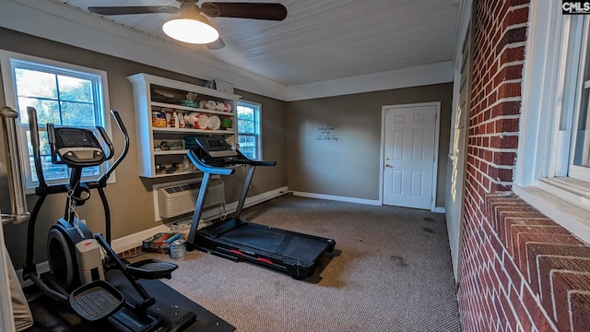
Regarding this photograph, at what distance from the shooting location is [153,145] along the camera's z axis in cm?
311

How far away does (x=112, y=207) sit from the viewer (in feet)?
9.53

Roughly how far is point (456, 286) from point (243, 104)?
13.7 feet

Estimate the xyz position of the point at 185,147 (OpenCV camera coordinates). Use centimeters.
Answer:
(-156, -27, 358)

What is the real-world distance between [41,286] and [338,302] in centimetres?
241

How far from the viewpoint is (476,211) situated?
1588mm

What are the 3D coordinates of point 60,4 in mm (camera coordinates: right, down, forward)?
(-2253, -1554, 2402)

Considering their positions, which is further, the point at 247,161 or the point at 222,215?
the point at 222,215

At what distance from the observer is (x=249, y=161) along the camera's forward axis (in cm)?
346

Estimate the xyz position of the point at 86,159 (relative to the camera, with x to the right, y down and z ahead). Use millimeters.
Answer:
(-1766, -58, 2115)

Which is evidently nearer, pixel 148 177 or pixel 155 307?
pixel 155 307

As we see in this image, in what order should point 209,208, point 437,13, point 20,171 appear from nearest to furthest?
point 20,171, point 437,13, point 209,208

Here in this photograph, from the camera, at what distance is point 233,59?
3996 mm

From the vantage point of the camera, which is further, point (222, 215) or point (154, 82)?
point (222, 215)

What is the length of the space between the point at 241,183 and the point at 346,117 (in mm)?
2536

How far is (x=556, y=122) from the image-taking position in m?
0.86

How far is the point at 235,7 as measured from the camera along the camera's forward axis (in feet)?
6.04

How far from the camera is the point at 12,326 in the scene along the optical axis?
2.41 feet

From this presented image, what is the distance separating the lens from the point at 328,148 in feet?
18.0

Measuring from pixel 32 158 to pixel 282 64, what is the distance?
338 cm

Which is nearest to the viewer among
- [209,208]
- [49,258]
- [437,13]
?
[49,258]

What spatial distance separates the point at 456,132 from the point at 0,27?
4695mm

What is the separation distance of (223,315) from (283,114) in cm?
457
